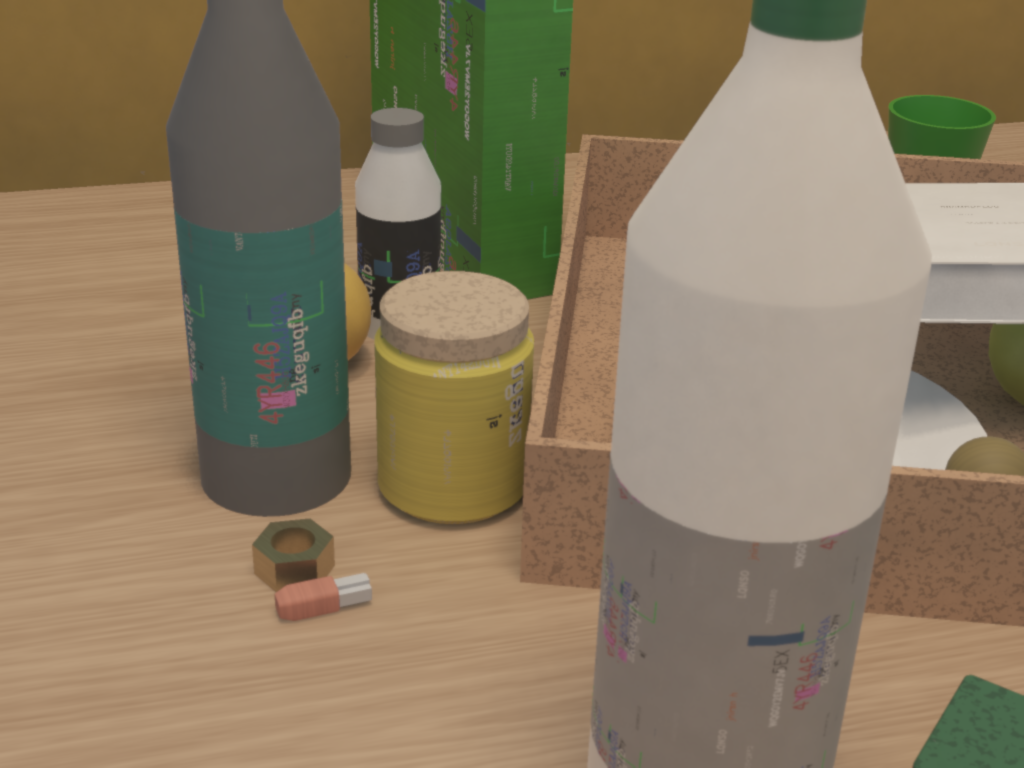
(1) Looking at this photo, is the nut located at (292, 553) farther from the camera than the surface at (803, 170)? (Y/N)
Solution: Y
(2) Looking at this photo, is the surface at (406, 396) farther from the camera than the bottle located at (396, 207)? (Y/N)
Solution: N
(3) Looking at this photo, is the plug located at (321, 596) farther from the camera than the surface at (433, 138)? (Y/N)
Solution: N
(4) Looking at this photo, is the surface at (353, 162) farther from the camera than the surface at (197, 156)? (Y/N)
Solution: Y
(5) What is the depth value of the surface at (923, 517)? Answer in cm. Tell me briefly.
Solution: From where the picture was taken, the surface at (923, 517) is about 59.9 cm away.
